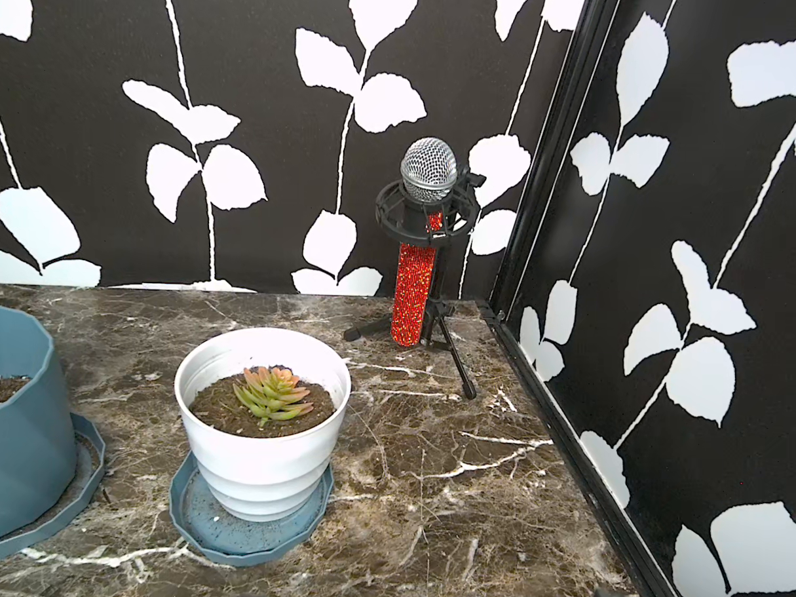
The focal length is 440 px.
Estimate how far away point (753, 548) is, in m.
0.397
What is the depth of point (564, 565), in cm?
41.7
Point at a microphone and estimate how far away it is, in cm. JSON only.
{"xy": [427, 169], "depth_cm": 39.6}
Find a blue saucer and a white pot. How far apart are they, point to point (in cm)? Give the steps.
Blue saucer: at (240, 542), depth ≈ 36.8 cm
White pot: at (261, 474), depth ≈ 32.3 cm
Offset across the image ≈ 7.3 cm
Depth offset = 36.8 - 32.3 = 4.5 cm
Straight-line distance = √(offset across the image² + depth offset²) = √(7.3² + 4.5²) = 8.6 cm
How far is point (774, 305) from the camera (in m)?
0.380
